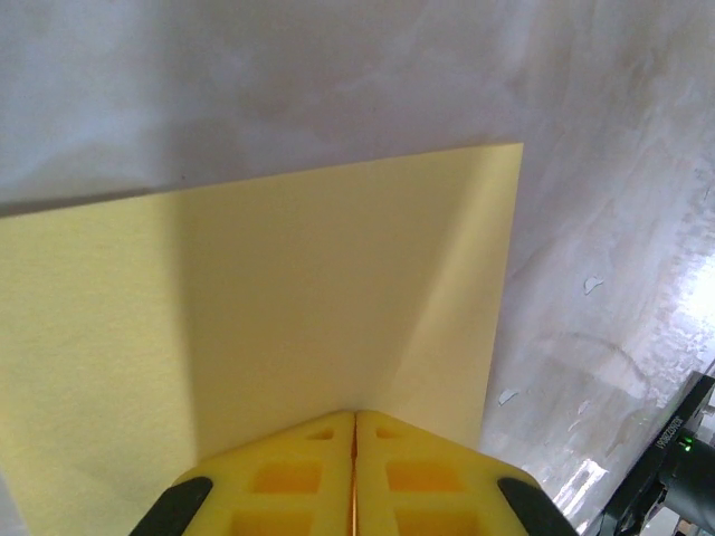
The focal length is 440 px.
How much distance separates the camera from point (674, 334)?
0.269 m

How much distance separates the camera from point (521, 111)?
0.095 m

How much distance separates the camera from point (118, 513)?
0.065 m

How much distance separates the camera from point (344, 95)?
0.066 m

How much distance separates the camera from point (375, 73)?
0.069 m

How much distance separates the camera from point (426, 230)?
0.088 m

